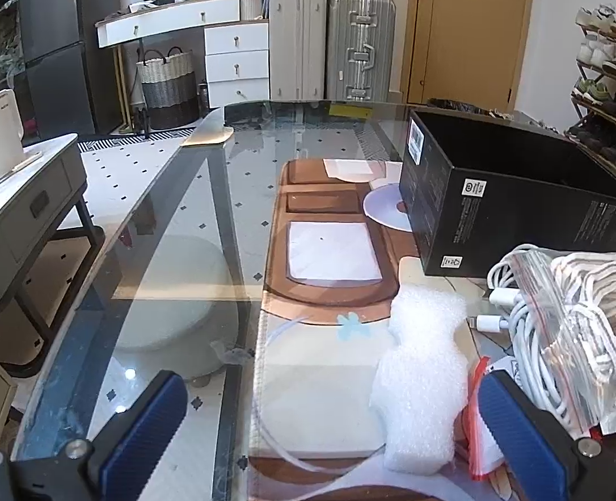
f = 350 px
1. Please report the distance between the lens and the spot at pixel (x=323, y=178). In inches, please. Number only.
12.3
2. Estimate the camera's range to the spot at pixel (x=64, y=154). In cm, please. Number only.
75.1
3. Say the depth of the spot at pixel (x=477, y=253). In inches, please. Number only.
7.7
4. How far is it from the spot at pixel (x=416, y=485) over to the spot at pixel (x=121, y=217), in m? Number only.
1.236
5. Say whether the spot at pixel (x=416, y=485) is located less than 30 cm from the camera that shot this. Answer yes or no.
Yes
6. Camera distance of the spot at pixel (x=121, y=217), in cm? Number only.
110.3
